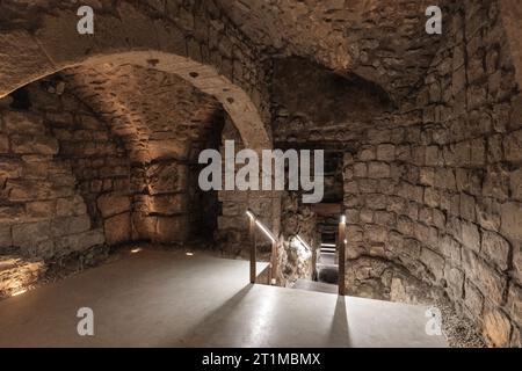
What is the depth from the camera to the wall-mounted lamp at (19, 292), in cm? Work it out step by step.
Edges: (10, 294), (27, 290)
True span across the line of sight ≈ 15.8 cm
Apparent span = sqrt((27 - 10)^2 + (294 - 290)^2) = 17 px
Focal length ≈ 300 px
Distance from the camera = focal length * true span / apparent span = 300 * 15.8 / 17 = 278.8 cm
